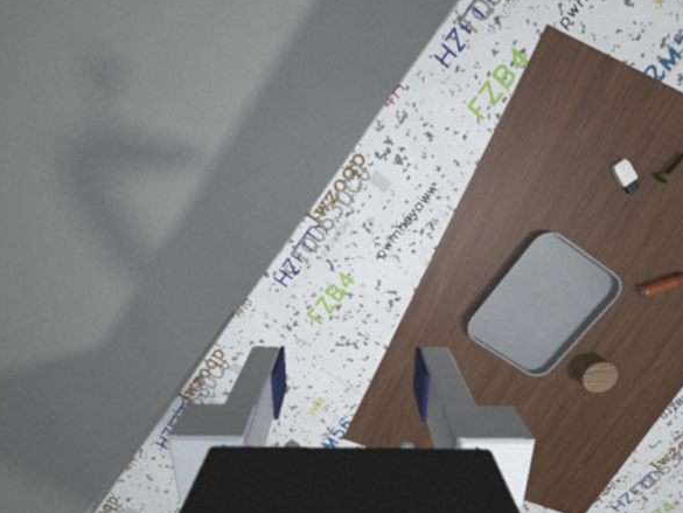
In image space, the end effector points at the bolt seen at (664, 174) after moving up.
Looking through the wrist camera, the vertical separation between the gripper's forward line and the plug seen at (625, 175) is 2.8 in up.
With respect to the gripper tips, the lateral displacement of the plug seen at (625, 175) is 11.5 in to the right.
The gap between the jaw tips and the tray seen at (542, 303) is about 13.8 in.
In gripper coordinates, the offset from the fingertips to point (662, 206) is 13.7 in to the right, 1.5 in up and 10.4 in forward.
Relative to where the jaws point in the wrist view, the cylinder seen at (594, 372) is 6.1 in down.
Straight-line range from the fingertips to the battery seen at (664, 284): 17.3 in.
